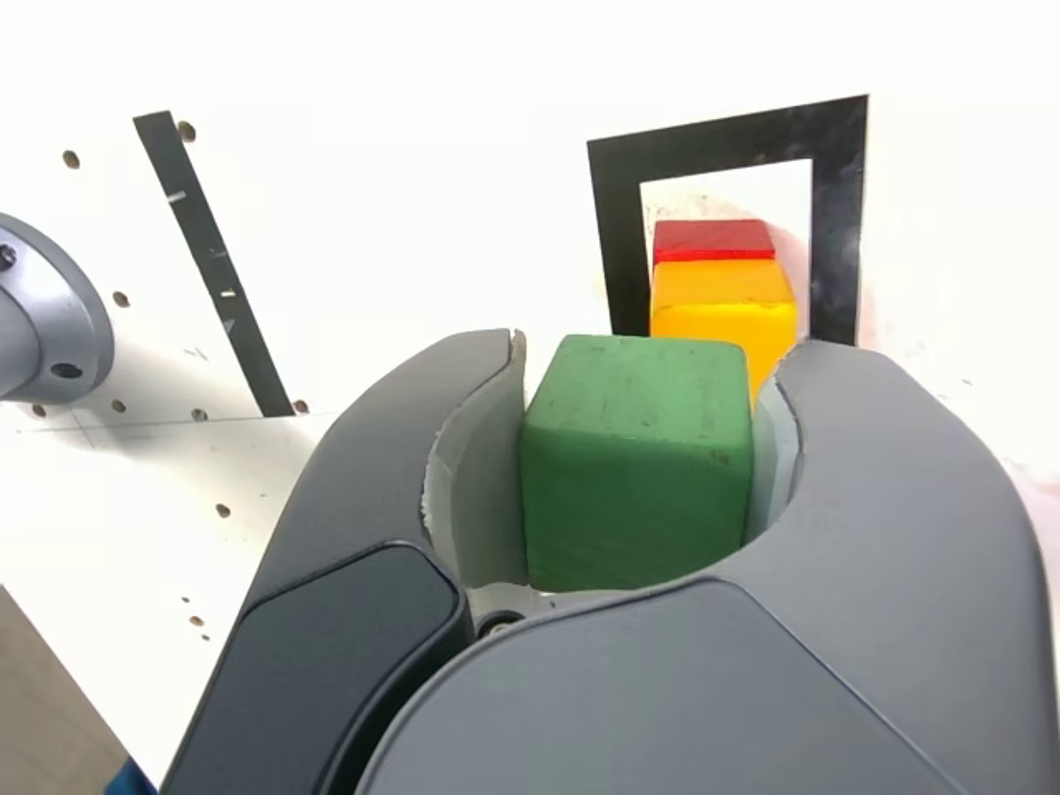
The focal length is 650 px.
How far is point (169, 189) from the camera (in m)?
0.29
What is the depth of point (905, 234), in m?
0.24
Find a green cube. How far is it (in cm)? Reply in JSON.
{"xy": [635, 443], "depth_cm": 10.4}
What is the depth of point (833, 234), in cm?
24.1
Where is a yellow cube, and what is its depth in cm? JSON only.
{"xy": [737, 302], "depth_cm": 17.8}
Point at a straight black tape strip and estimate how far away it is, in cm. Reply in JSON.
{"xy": [156, 128], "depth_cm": 27.5}
